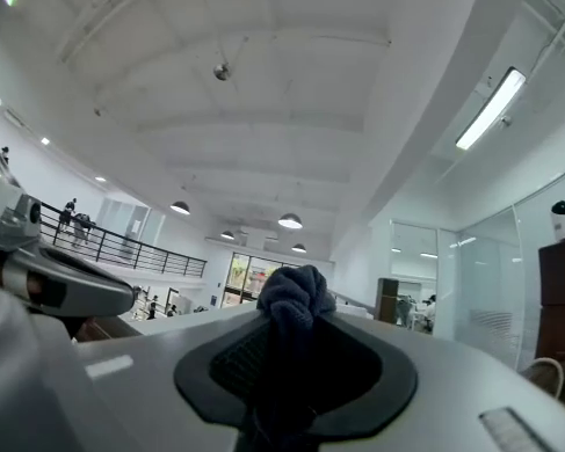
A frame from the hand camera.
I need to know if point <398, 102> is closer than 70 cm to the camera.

no

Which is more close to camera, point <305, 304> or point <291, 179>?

point <305, 304>

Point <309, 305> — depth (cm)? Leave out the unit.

10

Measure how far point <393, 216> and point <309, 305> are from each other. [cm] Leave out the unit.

300

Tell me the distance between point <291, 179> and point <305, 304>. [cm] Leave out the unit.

425

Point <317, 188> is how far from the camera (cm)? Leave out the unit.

432

